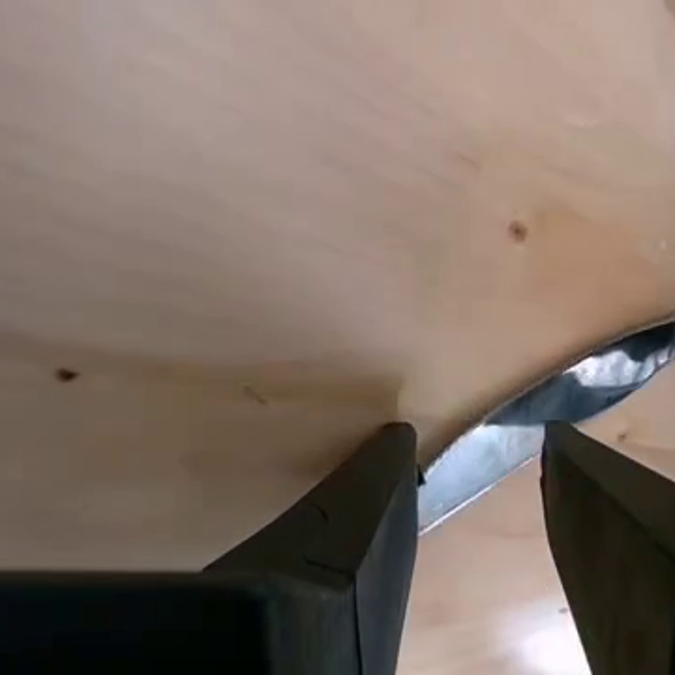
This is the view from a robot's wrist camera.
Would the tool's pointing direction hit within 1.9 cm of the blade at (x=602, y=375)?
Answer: no
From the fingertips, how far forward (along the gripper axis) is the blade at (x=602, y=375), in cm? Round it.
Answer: 4 cm
